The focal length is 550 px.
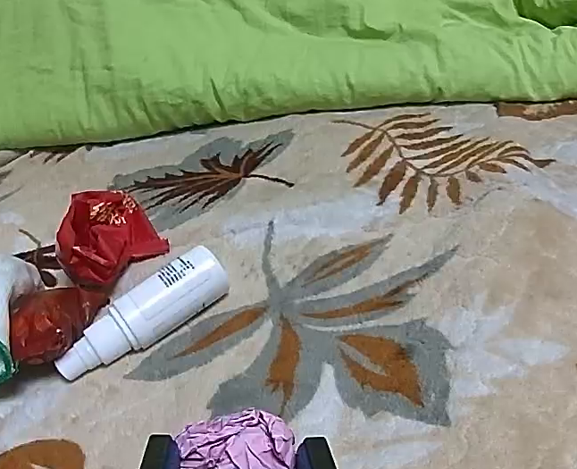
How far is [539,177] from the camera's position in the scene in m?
0.330

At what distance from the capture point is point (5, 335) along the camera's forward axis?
0.761ft

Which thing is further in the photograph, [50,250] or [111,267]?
[50,250]

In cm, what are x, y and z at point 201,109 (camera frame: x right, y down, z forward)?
(-7.6, -11.3, 48.0)

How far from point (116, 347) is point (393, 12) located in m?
0.412

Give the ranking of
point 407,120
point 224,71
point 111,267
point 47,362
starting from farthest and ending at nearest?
point 224,71 > point 407,120 > point 111,267 > point 47,362

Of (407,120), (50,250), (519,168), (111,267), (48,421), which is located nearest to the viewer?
(48,421)

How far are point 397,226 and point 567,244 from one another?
0.334 ft

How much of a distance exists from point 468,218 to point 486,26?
0.994 feet

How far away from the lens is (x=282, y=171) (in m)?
0.397

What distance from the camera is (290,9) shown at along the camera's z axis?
0.516 m

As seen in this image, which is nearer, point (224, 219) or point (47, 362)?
point (47, 362)

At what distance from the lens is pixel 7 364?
0.230m

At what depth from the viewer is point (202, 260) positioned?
27.7 cm

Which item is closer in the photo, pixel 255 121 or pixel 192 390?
pixel 192 390

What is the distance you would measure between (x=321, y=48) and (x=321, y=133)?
102 mm

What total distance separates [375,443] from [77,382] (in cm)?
15.1

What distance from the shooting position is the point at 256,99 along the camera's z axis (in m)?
0.475

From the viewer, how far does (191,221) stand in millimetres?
358

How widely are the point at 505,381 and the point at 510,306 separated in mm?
46

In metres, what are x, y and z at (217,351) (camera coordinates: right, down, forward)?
(-0.034, 0.056, 0.259)

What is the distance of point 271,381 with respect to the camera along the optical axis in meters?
0.239

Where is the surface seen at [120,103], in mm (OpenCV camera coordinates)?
(-154, -126, 487)
